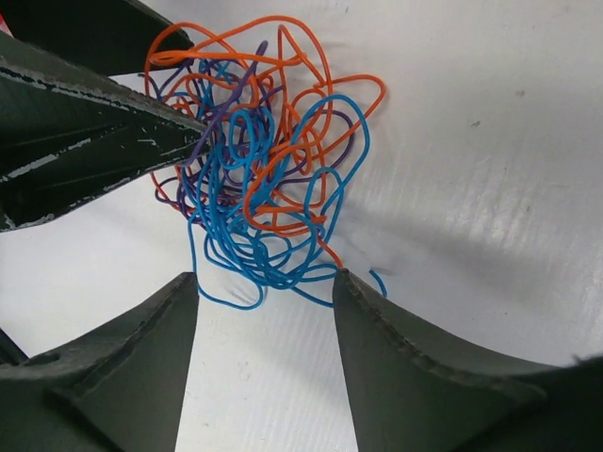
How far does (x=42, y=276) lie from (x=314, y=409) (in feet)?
0.897

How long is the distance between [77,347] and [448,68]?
0.156 m

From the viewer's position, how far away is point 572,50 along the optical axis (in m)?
0.141

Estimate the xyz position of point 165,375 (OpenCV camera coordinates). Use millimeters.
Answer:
(-34, 37, 99)

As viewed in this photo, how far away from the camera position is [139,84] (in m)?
0.254

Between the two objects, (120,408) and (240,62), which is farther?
(240,62)

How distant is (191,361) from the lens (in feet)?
0.780

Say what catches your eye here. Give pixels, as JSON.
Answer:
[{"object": "cables", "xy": [265, 160]}]

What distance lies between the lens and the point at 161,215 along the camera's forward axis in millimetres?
249

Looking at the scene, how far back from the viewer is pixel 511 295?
0.151 meters

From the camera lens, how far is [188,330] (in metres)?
0.129

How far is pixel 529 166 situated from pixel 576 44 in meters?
0.041

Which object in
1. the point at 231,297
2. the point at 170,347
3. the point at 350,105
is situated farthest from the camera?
the point at 231,297

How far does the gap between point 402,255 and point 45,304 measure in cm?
31.4

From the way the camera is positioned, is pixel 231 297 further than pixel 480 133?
Yes

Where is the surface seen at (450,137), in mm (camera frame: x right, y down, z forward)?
(57, -34, 161)

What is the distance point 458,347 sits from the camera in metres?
0.081

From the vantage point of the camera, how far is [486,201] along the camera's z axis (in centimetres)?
15.5
